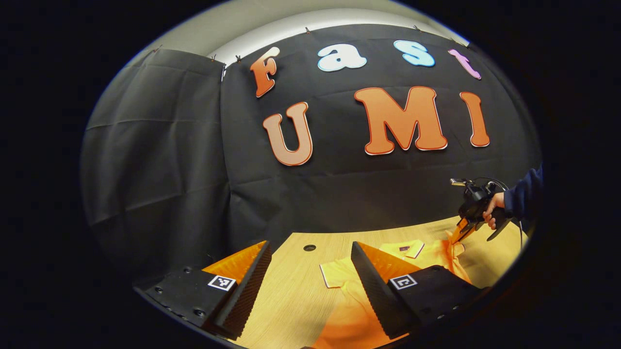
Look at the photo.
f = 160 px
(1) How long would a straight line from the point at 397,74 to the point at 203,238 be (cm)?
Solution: 132.0 centimetres
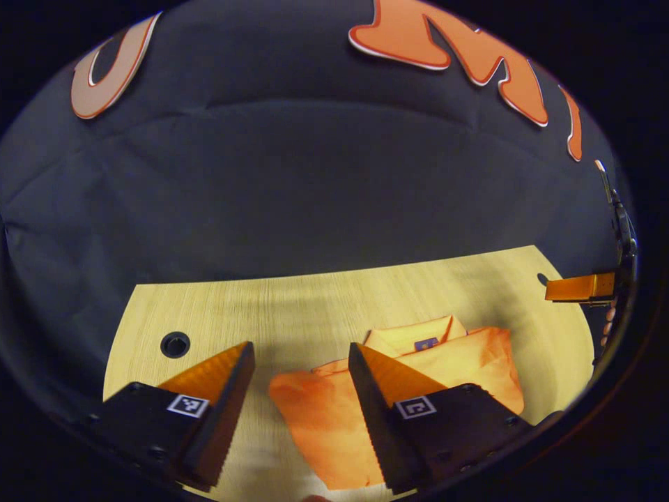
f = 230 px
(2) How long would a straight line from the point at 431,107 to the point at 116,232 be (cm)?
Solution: 52.2 centimetres
